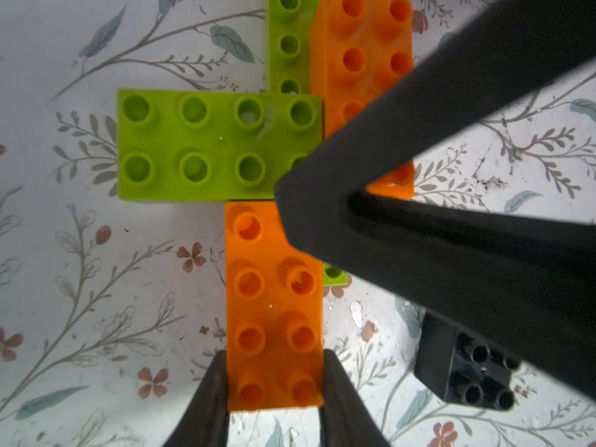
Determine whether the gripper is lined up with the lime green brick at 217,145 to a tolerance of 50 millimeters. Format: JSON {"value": false}
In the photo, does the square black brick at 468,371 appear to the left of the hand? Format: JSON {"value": false}
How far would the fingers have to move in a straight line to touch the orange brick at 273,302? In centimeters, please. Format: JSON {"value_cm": 3}
